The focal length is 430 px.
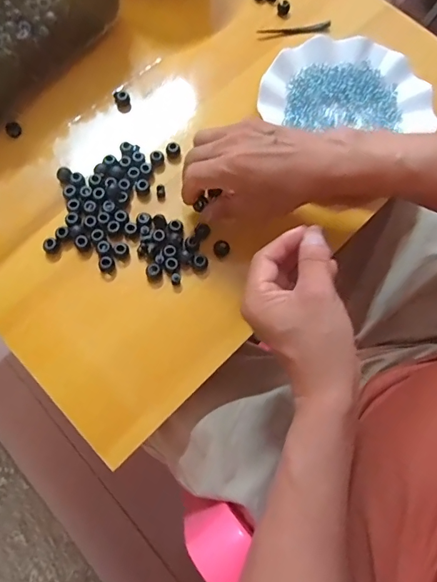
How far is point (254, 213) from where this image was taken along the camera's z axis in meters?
0.377

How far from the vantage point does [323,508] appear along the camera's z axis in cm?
29.4

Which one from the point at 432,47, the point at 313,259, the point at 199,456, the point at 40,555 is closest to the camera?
the point at 313,259

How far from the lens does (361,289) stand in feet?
1.828

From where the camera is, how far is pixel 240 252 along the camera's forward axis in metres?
0.417

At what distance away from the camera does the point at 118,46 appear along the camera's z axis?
50.4 centimetres

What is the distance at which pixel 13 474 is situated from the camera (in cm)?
79.0

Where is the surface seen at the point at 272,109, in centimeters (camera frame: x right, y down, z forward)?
(5.7, -19.5, 46.2)

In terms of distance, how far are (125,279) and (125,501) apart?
1.872 feet

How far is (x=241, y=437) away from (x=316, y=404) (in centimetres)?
12.1

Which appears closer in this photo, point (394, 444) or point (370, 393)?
point (394, 444)

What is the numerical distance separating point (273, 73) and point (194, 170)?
0.625 ft

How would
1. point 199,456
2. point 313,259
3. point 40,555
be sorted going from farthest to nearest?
point 40,555
point 199,456
point 313,259

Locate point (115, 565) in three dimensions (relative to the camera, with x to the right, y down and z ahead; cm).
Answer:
(-18.5, 49.0, 75.8)

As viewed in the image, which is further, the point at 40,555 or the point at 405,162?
the point at 40,555

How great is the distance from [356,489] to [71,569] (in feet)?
2.182

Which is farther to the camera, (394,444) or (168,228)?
(168,228)

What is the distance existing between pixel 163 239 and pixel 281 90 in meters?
0.217

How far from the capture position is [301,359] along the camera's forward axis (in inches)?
11.82

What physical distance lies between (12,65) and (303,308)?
1.175 ft

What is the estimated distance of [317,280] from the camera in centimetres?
31.0

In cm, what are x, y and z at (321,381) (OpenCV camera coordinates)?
(6.9, 6.1, 29.6)

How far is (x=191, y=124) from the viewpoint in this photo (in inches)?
22.26
